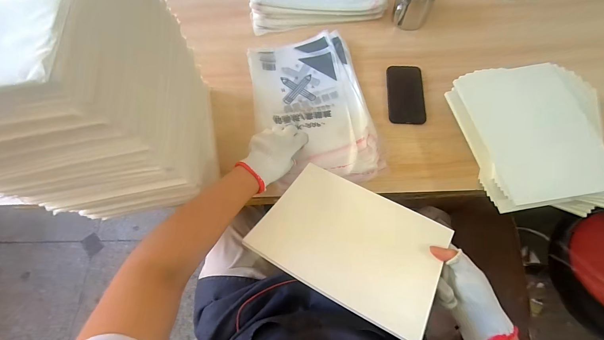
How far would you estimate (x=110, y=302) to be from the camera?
0.868 feet

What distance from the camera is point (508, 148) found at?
1.511 ft

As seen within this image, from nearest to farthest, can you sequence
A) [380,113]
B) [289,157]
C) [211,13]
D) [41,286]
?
[289,157] → [380,113] → [211,13] → [41,286]

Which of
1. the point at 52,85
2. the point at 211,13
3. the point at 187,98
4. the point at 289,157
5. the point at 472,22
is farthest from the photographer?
the point at 472,22

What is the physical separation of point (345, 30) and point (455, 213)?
925mm

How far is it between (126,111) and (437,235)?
1.371ft

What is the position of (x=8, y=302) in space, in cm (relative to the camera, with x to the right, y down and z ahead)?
(-130.4, 58.9, 119.7)

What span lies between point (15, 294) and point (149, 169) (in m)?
1.526

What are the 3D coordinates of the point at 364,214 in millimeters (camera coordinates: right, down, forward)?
(100, 72, 432)

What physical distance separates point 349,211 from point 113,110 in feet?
1.110

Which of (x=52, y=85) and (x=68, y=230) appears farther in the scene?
(x=68, y=230)

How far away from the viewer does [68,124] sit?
8.29 inches

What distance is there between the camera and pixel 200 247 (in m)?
0.358

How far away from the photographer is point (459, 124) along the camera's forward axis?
53.1 centimetres

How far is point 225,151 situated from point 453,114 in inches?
18.34

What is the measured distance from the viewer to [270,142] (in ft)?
1.534

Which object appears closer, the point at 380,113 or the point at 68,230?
the point at 380,113

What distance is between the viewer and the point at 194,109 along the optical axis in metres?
0.443

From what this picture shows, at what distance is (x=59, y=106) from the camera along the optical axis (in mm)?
191

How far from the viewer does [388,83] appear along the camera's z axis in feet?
1.987

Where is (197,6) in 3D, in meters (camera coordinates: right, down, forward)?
(-0.248, -0.390, 0.642)

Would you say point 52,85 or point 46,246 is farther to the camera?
point 46,246

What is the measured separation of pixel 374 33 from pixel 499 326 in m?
0.646
